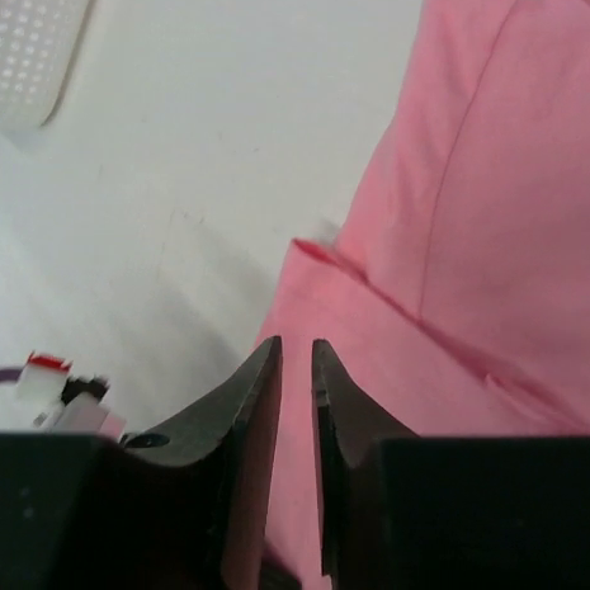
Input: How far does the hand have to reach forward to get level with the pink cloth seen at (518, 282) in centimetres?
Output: 5.7 centimeters
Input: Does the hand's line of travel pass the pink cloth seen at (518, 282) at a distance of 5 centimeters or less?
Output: No
